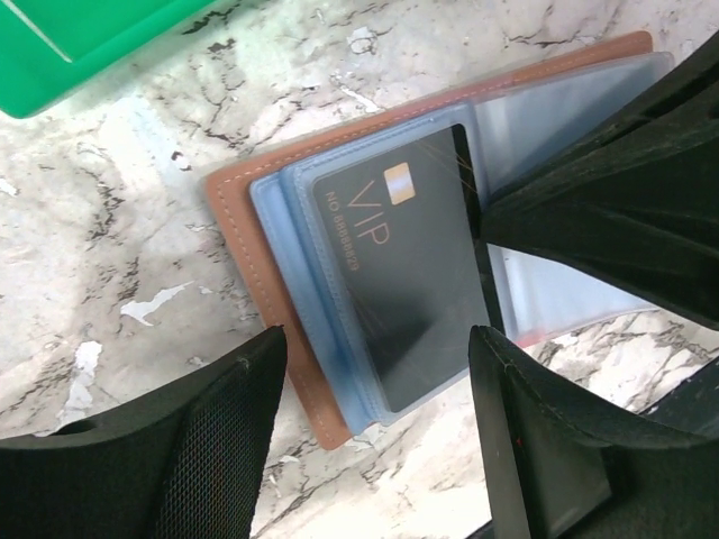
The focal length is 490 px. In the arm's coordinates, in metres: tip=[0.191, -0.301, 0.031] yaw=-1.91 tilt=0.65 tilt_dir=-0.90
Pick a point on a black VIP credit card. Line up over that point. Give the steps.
Black VIP credit card: pixel (391, 201)
Going straight down, the gripper lands at: (369, 326)
Offset right in the picture ~ 0.008 m
Offset up in the picture ~ 0.039 m
Picture right, in the arm's axes = (cos(yaw), sin(yaw)) = (cos(-1.91), sin(-1.91)) = (-0.333, -0.943)
Picture up, in the arm's axes = (-sin(yaw), cos(yaw)) = (0.943, -0.333)
Move = offset right * picture right + offset up * picture up = 0.008 * (-0.333, -0.943) + 0.039 * (0.943, -0.333) = (0.034, -0.021) m
New position = tip + move = (0.191, -0.301) + (0.034, -0.021) = (0.225, -0.322) m
Length of the move = sqrt(0.034**2 + (-0.021)**2) = 0.040 m
Lined up before moving (within 0.02 m)? 0.040 >= 0.02, so no
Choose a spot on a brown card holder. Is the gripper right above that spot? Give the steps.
Brown card holder: pixel (229, 180)
Going straight down, the gripper lands at: (369, 326)
Offset right in the picture ~ -0.037 m
Offset up in the picture ~ 0.047 m
Picture right, in the arm's axes = (cos(yaw), sin(yaw)) = (cos(-1.91), sin(-1.91)) = (-0.333, -0.943)
Picture up, in the arm's axes = (-sin(yaw), cos(yaw)) = (0.943, -0.333)
Move = offset right * picture right + offset up * picture up = -0.037 * (-0.333, -0.943) + 0.047 * (0.943, -0.333) = (0.057, 0.019) m
New position = tip + move = (0.191, -0.301) + (0.057, 0.019) = (0.248, -0.282) m
Length of the move = sqrt(0.057**2 + 0.019**2) = 0.060 m
Lined up (within 0.02 m)? 0.060 >= 0.02, so no
